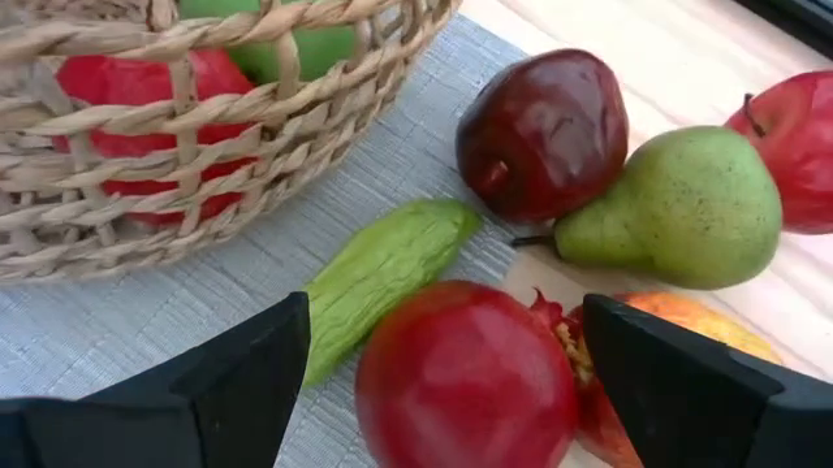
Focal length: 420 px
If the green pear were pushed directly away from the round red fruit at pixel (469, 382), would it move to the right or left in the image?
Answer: right
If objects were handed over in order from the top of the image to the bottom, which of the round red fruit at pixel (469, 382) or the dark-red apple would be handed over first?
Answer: the dark-red apple
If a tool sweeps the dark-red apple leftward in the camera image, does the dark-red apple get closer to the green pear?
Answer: no
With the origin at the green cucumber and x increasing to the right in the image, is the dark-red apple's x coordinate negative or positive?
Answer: positive
